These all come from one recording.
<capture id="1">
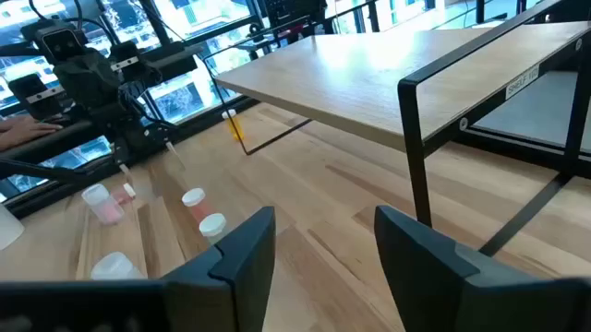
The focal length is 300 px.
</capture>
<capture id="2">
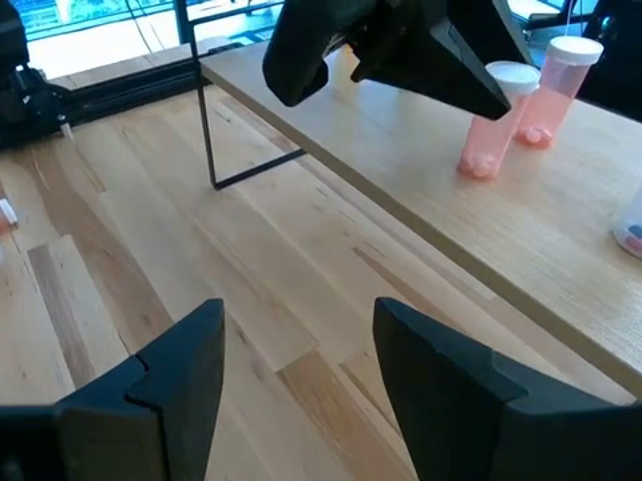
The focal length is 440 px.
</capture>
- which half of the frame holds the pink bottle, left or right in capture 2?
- right
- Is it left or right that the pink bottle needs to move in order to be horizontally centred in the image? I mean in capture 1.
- right
